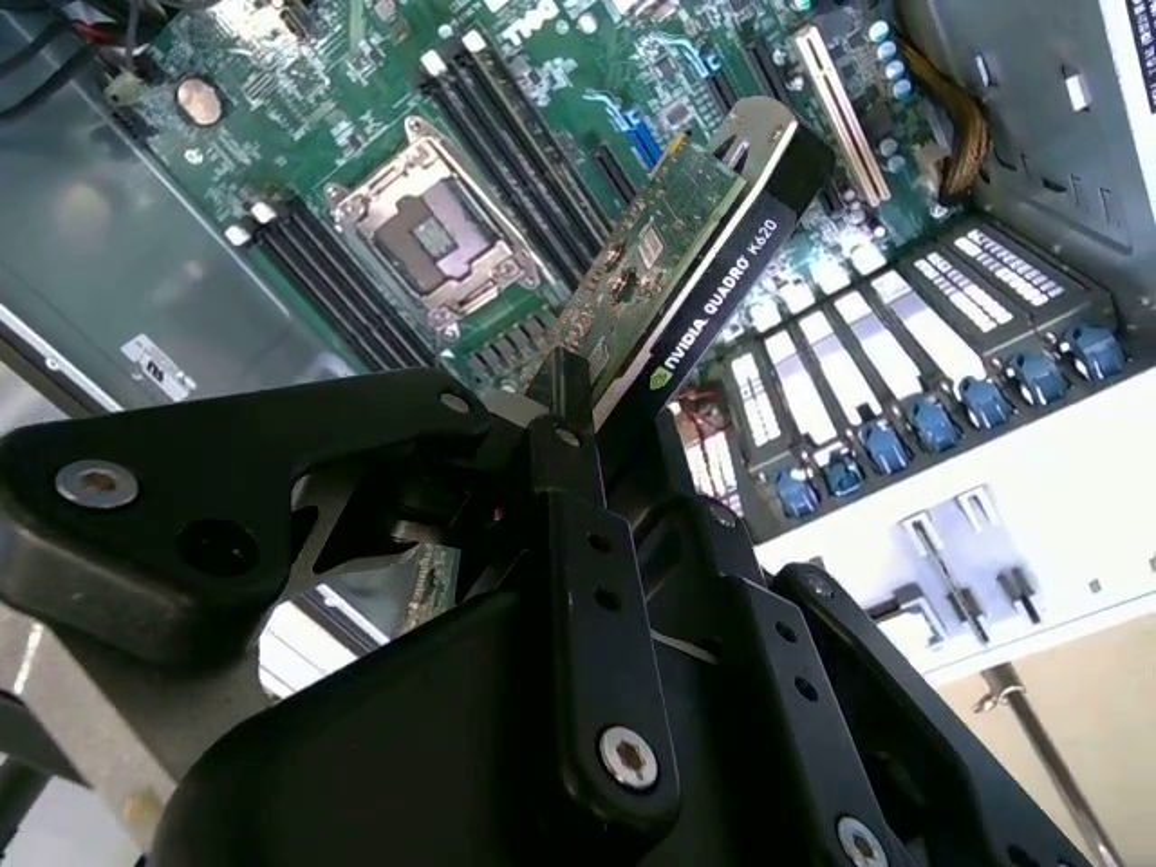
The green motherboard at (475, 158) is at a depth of 0.35 metres.
